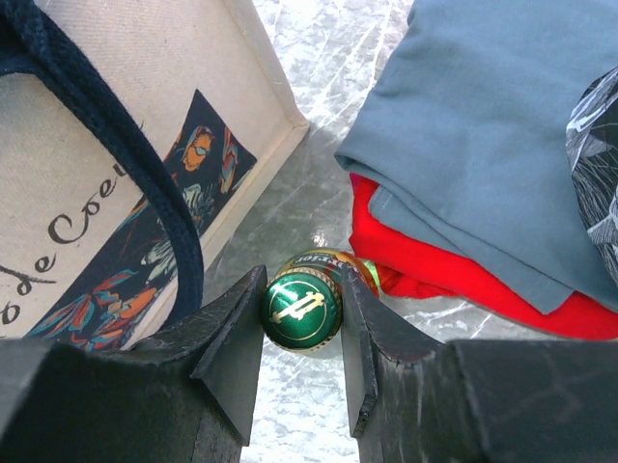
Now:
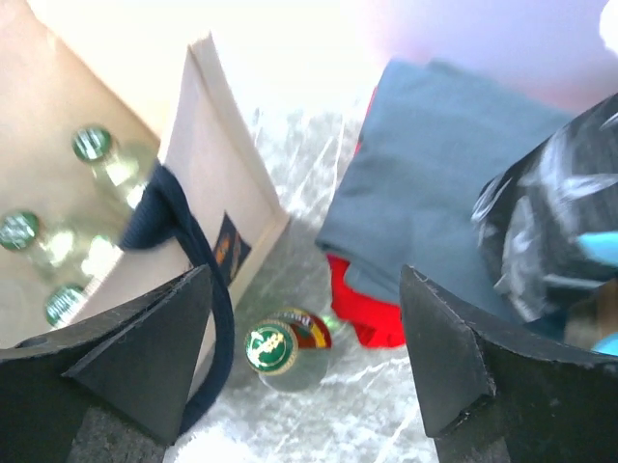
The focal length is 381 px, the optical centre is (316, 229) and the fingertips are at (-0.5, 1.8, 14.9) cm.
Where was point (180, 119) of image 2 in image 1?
out of view
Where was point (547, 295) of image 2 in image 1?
out of view
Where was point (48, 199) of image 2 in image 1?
out of view
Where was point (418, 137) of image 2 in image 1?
[492, 18]
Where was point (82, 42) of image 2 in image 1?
out of view
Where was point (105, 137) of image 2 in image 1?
out of view
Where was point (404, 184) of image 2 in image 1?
[464, 85]
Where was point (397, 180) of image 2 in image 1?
[455, 79]
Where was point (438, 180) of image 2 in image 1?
[514, 81]
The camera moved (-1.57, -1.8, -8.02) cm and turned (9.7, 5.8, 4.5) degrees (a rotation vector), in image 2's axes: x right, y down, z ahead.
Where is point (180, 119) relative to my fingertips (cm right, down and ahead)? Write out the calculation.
Same point in image 1: out of view, so can't triangulate
Depth ≈ 16.0 cm
Right of the camera = (x − centre x) × depth ÷ focal length = (180 − 316) × 16.0 ÷ 381 = -5.7 cm
Down from the camera = (y − centre y) × depth ÷ focal length = (119 − 229) × 16.0 ÷ 381 = -4.6 cm
Offset = (right, down, depth) − fingertips = (-5.7, -4.6, 16.0) − (-0.5, 1.8, 14.9) = (-5.2, -6.4, 1.1) cm
Is that point where the fingertips would close? no
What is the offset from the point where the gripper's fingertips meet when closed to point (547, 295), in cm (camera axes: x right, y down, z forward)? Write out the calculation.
Same point in image 1: out of view, so can't triangulate
Depth ≈ 23.0 cm
Right of the camera ≈ 14.2 cm
Down from the camera ≈ 4.0 cm
Offset = (right, down, depth) − fingertips = (14.2, 4.0, 23.0) − (-0.5, 1.8, 14.9) = (14.7, 2.2, 8.1) cm
Is that point where the fingertips would close? no
